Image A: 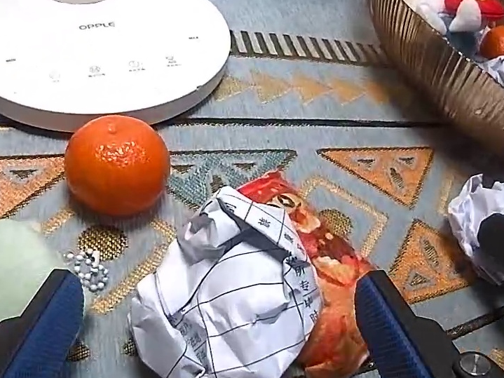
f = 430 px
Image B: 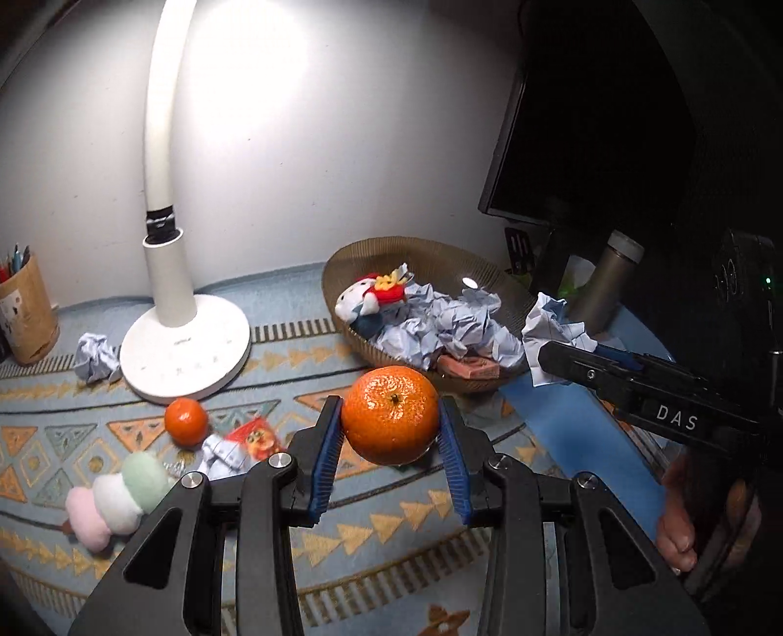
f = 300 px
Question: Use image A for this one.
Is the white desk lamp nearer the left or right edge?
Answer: Left.

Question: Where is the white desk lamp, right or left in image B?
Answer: Left.

